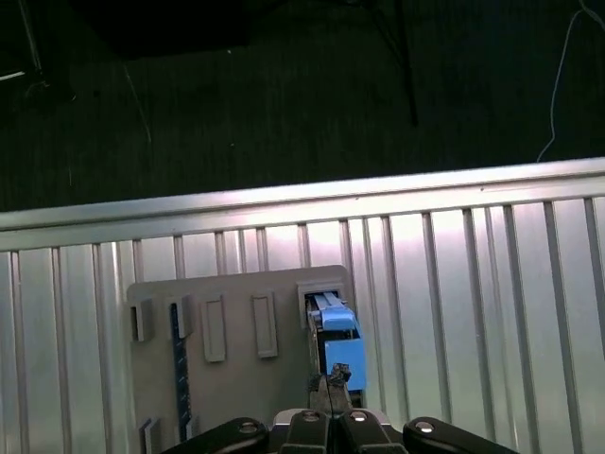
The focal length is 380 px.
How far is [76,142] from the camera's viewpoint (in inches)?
46.22

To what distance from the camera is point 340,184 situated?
0.359m

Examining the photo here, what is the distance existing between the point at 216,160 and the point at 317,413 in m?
1.120

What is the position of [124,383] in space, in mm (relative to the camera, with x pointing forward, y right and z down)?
(347, -167, 143)

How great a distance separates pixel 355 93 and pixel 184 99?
54.4 centimetres

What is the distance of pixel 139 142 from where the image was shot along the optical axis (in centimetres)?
117.4

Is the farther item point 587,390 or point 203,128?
point 203,128

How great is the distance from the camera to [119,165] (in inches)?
46.01

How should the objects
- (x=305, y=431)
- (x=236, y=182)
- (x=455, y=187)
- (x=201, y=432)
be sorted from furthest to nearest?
(x=236, y=182), (x=455, y=187), (x=201, y=432), (x=305, y=431)

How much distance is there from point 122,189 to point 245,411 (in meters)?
1.013

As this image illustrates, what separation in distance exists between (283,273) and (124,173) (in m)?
1.007

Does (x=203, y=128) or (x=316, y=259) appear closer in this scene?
(x=316, y=259)

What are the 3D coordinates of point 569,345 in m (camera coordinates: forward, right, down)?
(0.352, 0.254, 0.109)

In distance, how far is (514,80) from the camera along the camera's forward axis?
1.203 meters

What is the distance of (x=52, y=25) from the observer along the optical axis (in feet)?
3.881

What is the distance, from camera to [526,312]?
0.354 meters

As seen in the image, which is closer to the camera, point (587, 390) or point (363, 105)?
point (587, 390)

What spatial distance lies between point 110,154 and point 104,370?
39.24 inches

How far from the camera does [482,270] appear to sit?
0.356 meters

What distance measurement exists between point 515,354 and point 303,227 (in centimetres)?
23.5

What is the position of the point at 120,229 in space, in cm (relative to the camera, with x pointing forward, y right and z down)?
(35.6, -17.4, -0.2)

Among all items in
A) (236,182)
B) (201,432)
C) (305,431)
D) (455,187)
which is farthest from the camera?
(236,182)

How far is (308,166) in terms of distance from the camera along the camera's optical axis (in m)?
1.163
